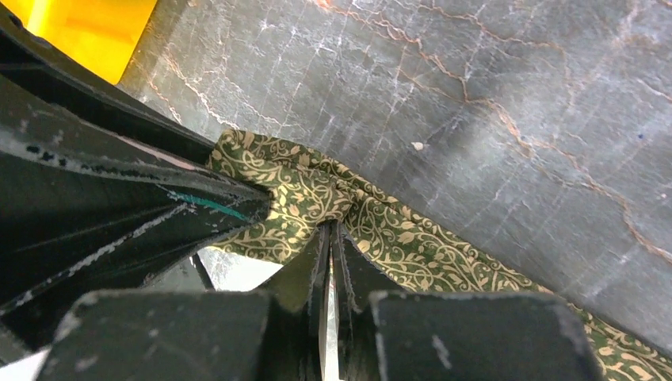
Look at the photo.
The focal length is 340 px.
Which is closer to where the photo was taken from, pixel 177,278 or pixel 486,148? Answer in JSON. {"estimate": "pixel 486,148"}
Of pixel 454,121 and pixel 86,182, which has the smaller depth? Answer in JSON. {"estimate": "pixel 86,182"}
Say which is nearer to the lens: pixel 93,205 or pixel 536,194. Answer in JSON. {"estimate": "pixel 93,205"}
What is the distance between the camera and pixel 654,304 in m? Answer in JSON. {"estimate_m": 0.110}
